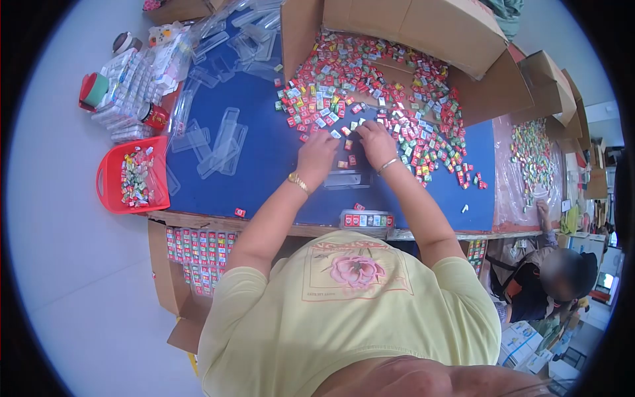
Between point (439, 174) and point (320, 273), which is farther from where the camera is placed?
point (439, 174)

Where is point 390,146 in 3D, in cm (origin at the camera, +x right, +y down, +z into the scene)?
(15.9, -12.2, 42.5)

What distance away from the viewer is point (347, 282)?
0.833 feet

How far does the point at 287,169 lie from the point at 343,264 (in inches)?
11.83

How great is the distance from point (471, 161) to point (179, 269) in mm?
1192

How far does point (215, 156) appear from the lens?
48.2 cm

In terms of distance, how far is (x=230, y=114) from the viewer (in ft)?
1.568

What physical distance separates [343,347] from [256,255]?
0.225 metres

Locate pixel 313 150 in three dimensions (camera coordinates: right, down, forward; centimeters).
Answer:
(-1.2, -10.7, 42.4)

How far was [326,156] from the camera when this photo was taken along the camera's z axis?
423 millimetres

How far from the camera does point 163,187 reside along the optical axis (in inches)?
18.66

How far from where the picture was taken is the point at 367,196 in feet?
1.744

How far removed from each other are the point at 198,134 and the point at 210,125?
4.1cm

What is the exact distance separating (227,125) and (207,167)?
125 mm

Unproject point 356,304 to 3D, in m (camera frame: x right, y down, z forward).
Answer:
(0.043, 0.119, 0.212)

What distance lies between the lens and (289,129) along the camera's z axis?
0.496 meters

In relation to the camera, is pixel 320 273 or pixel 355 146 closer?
pixel 320 273

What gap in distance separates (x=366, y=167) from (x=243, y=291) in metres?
0.414

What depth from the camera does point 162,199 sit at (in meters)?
0.478

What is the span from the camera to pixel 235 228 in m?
0.476
